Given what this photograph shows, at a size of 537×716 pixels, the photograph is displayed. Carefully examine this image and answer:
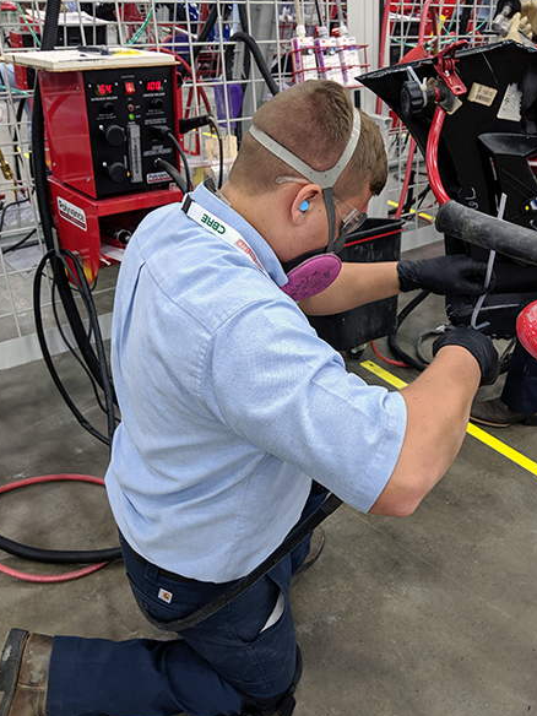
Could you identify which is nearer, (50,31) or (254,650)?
(254,650)

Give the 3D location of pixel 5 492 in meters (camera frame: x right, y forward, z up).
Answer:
(-0.96, 2.16, -0.49)

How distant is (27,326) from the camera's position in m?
3.23

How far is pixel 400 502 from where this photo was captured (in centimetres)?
92

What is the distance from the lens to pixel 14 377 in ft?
9.50

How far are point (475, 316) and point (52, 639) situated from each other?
1.19 m

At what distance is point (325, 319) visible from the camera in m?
2.68

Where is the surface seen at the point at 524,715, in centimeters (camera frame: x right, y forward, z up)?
(62, 144, -87)

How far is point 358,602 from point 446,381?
3.23 ft

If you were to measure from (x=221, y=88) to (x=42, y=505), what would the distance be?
2009 millimetres

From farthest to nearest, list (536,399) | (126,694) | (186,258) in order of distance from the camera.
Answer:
(536,399) → (126,694) → (186,258)

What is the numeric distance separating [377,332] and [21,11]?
196cm

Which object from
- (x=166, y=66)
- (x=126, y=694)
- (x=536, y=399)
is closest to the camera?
(x=126, y=694)

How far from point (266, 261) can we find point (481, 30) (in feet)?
11.5

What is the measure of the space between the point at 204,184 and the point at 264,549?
75 cm

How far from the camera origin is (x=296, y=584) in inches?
70.5

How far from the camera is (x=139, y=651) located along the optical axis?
136 centimetres

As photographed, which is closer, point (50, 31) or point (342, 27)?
point (50, 31)

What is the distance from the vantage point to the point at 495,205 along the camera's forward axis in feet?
6.11

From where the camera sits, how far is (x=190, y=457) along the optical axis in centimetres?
105

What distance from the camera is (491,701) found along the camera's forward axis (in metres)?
1.48

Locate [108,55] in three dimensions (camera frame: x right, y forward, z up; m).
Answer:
(-0.49, 1.79, 0.93)
